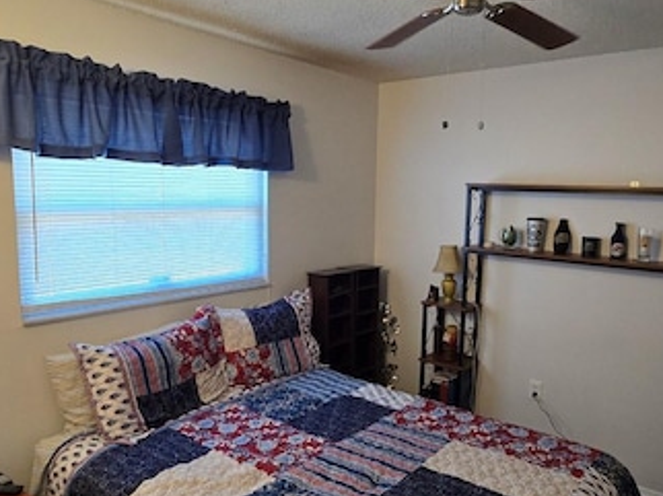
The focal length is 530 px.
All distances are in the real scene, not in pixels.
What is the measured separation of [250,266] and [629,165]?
7.73 feet

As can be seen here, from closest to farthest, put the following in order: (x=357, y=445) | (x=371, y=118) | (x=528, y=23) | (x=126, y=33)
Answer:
(x=528, y=23) < (x=357, y=445) < (x=126, y=33) < (x=371, y=118)

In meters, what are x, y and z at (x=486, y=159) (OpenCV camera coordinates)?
(1.07, -0.59, 3.51)

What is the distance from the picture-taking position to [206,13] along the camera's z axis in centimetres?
269

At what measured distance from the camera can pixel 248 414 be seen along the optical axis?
2.56m

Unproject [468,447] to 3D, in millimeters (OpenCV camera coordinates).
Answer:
(602, 867, 2205)

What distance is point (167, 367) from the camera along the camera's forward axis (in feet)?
8.45

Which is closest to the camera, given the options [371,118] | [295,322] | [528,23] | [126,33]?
[528,23]

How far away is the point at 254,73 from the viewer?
10.6 feet

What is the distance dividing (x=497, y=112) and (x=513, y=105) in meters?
0.12

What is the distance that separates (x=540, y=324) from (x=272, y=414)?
1.80m

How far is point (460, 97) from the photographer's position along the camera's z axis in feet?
11.9

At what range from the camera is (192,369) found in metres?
2.67

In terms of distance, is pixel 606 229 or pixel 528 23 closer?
pixel 528 23

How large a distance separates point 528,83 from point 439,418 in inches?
85.6

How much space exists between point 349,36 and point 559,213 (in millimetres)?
1648

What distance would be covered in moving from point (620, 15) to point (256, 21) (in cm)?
177

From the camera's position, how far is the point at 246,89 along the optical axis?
3178 mm

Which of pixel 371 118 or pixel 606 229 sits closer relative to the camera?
pixel 606 229

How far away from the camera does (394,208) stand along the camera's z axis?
4026 millimetres

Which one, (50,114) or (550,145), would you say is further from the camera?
(550,145)

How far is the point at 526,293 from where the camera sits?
3307mm

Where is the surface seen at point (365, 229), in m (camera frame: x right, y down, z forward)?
(0.29, -0.14, 4.06)
